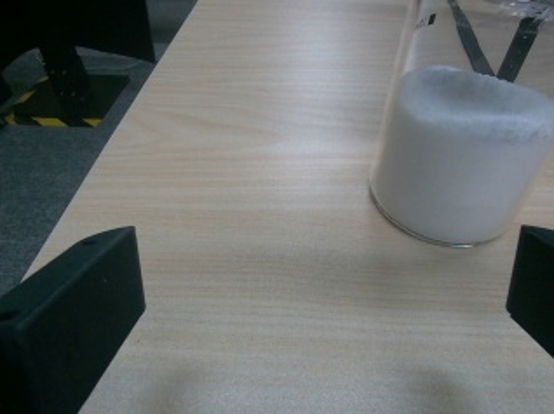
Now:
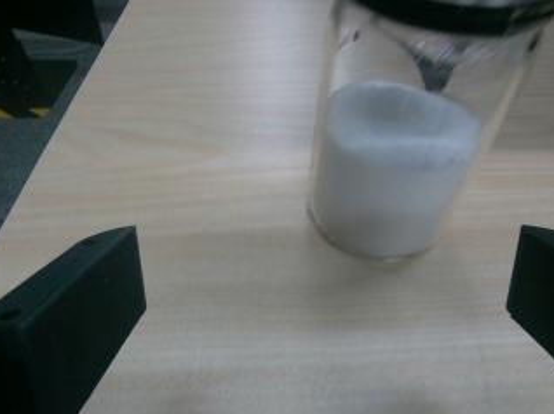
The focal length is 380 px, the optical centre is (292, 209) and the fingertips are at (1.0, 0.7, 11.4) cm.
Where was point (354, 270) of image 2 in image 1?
[416, 253]
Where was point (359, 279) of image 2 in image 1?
[421, 262]
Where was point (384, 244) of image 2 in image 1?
[450, 227]
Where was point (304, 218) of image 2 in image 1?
[365, 202]
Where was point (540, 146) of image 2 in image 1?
out of view
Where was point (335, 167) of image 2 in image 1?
[405, 143]
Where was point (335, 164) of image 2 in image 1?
[406, 139]
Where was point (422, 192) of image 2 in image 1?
[500, 167]
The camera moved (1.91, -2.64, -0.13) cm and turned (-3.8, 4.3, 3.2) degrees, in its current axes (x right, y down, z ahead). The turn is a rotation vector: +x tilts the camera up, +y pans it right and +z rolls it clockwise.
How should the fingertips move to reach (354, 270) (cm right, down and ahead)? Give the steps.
Same point in image 1: (416, 253)
Lens distortion: small
Without the rotation = (416, 253) rotated by (3.8, -4.3, -3.2) degrees = (386, 221)
Shift in y = 221 − 270 = -49 px
Pixels from centre = 221 − 209 = 12 px
Depth = (focal length × move down − pixels from centre × move ahead) / shift = (380 × (-2.64) − 12 × (-0.13)) / (-49) = (-1003.2 − (-1.56)) / (-49) = -1001.64 / (-49) = 20.4 cm
Right of the camera = (x − centre x) × depth / focal length = (354 − 292) × 20.4 / 380 = 3.3 cm
Down from the camera = (y − centre y) × depth / focal length = (270 − 209) × 20.4 / 380 = 3.3 cm
Offset = (right, down, depth) − fingertips = (3.3, 3.3, 20.4) − (1.0, 0.7, 11.4) = (2.3, 2.6, 9.0) cm
If I closed now, would that point be between the fingertips? no
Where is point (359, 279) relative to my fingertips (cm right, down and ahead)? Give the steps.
Same point in image 1: (421, 262)
Lens distortion: small
Without the rotation = (421, 262) rotated by (3.8, -4.3, -3.2) degrees = (391, 229)
Shift in y = 229 − 279 = -50 px
Pixels from centre = 229 − 209 = 20 px
Depth = (focal length × move down − pixels from centre × move ahead) / shift = (380 × (-2.64) − 20 × (-0.13)) / (-50) = (-1003.2 − (-2.6)) / (-50) = -1000.6 / (-50) = 20.0 cm
Right of the camera = (x − centre x) × depth / focal length = (359 − 292) × 20.0 / 380 = 3.5 cm
Down from the camera = (y − centre y) × depth / focal length = (279 − 209) × 20.0 / 380 = 3.7 cm
Offset = (right, down, depth) − fingertips = (3.5, 3.7, 20.0) − (1.0, 0.7, 11.4) = (2.5, 3.0, 8.6) cm
If I closed now, would that point be between the fingertips? no
